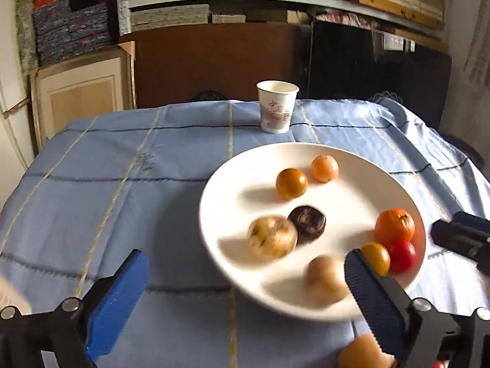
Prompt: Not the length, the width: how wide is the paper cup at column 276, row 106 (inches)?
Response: 2.5 inches

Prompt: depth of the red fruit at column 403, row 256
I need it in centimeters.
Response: 20.4 centimeters

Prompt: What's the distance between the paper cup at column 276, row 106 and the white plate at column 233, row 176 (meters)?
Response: 0.179 meters

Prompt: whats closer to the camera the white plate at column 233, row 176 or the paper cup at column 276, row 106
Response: the white plate

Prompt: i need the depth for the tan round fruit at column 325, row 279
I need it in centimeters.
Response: 18.9 centimeters

